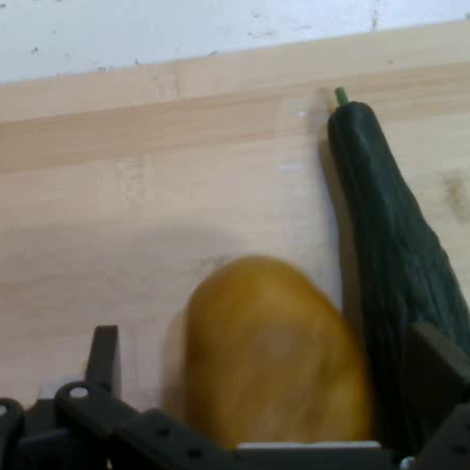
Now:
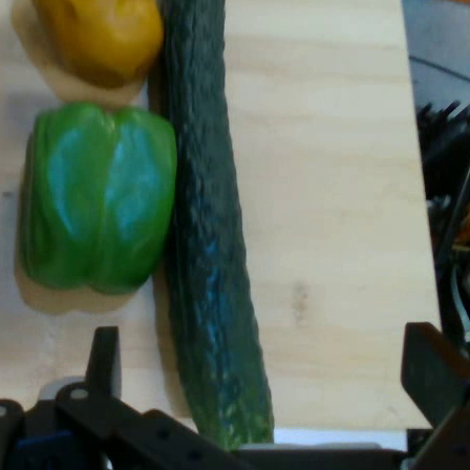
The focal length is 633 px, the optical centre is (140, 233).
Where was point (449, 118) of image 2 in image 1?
out of view
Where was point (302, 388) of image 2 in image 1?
out of view
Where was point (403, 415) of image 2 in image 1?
out of view
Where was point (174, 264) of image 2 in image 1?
out of view
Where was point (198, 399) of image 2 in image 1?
out of view
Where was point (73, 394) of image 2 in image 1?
on the gripper
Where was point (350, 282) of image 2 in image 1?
out of view
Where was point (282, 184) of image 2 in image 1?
out of view
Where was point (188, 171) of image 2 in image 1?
out of view
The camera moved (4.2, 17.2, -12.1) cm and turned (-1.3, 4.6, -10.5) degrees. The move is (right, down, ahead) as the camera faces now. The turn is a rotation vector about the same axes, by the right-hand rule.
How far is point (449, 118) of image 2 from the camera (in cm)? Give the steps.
Same point in image 1: out of view, so can't triangulate
Estimated depth ≈ 74.0 cm
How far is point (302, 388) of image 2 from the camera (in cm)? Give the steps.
Same point in image 1: out of view, so can't triangulate
Estimated depth ≈ 30.5 cm
